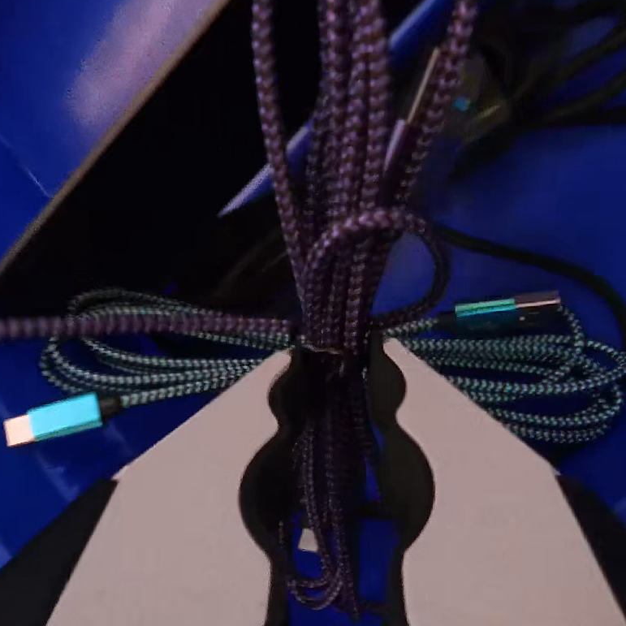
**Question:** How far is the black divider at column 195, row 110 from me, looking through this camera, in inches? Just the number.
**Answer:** 6.3

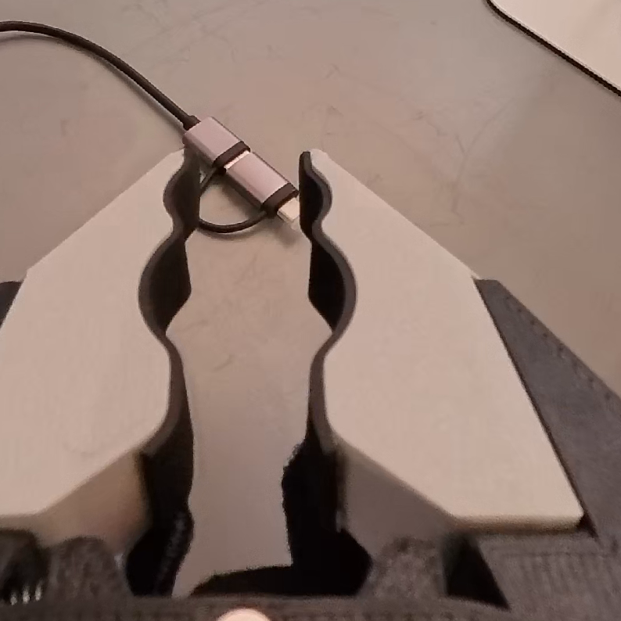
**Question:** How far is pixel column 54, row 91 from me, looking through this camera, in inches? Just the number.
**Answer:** 9.4

